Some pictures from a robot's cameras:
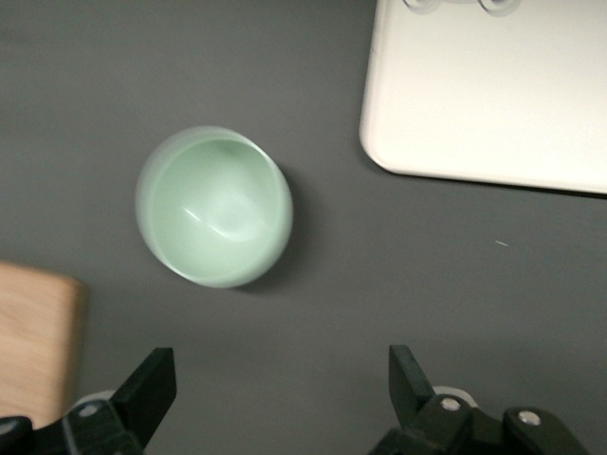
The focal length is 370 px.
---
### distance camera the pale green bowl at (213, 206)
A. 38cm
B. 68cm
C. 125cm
A

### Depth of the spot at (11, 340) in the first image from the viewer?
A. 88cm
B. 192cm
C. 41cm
C

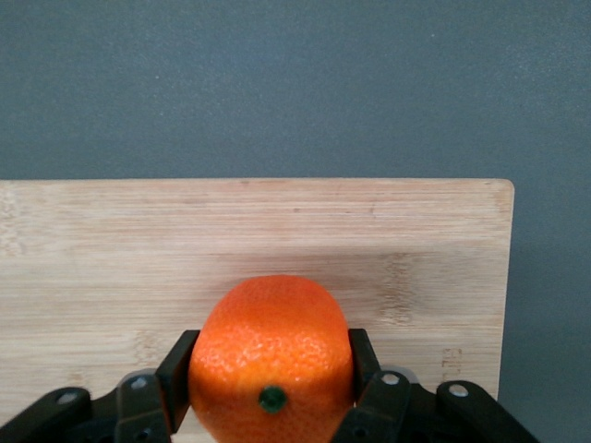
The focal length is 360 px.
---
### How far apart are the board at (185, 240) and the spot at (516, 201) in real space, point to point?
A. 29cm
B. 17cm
B

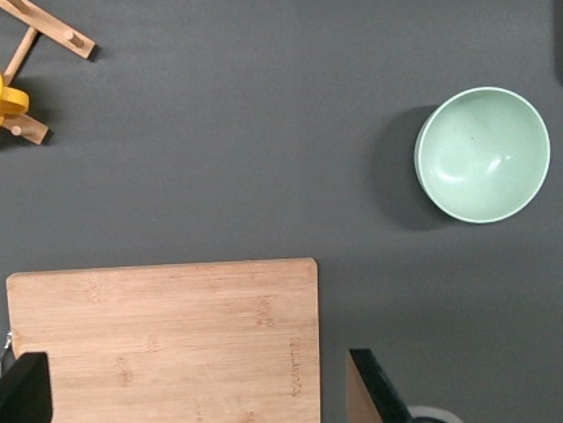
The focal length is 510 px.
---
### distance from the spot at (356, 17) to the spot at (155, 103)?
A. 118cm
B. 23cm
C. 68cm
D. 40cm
B

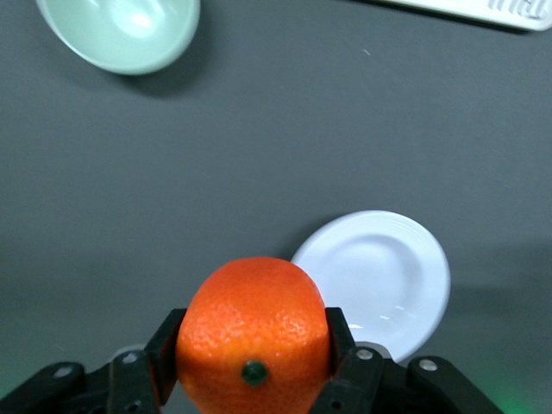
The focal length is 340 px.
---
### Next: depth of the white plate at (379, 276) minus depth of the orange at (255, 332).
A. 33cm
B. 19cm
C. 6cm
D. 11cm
A

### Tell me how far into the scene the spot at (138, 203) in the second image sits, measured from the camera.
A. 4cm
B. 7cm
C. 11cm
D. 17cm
D

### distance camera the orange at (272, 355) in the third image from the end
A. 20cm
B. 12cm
B

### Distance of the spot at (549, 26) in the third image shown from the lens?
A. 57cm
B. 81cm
A

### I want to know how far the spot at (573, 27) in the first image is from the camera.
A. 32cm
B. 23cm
A

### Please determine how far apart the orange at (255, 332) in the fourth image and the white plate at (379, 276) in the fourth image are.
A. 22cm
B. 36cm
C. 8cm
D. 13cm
B

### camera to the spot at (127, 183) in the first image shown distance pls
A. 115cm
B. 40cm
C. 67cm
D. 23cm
B

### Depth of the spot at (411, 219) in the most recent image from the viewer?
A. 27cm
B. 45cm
B

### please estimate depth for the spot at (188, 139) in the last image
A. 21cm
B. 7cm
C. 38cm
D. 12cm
C

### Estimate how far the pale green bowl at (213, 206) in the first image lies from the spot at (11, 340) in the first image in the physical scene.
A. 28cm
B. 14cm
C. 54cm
A

